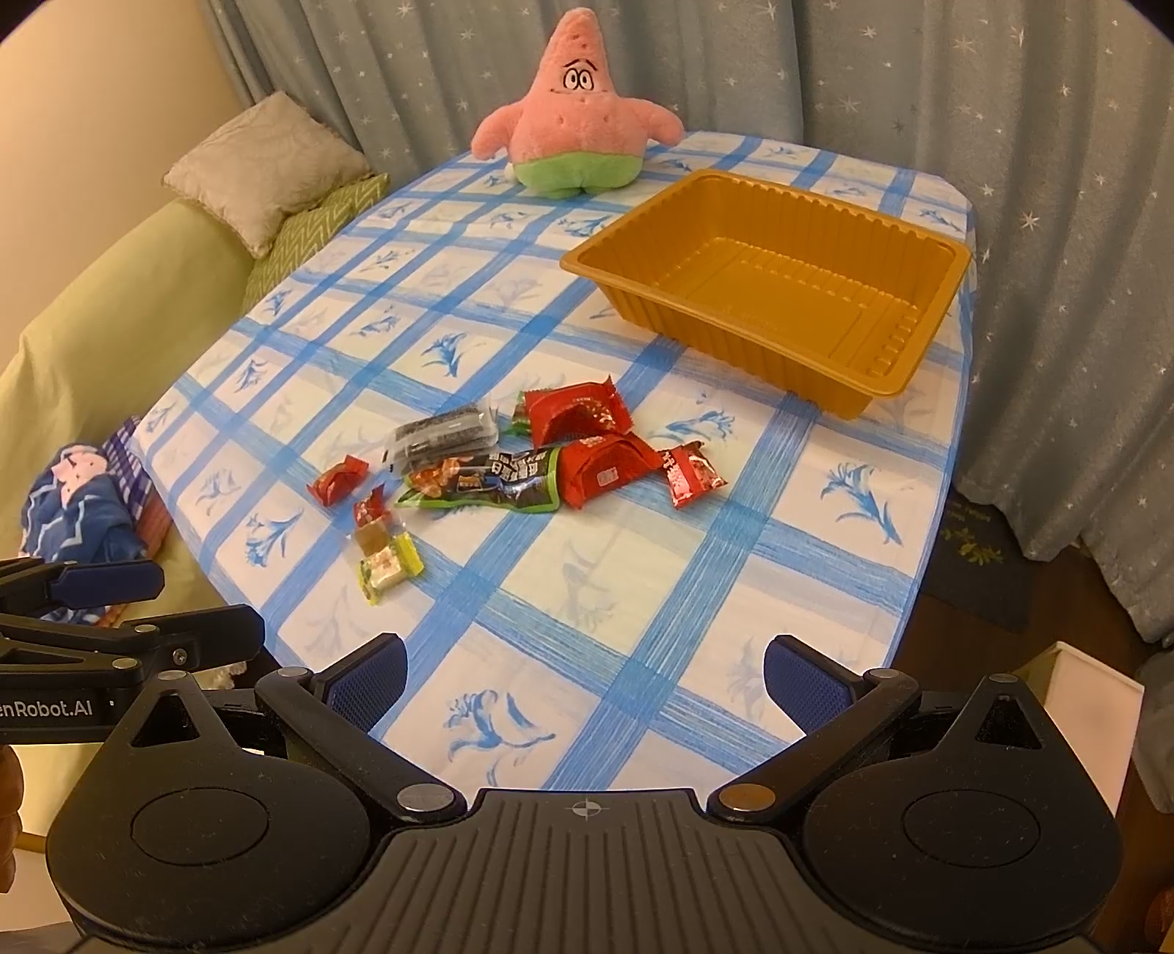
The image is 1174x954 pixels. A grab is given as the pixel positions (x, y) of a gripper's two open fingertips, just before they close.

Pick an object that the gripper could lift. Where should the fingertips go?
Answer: [[305, 528], [375, 440]]

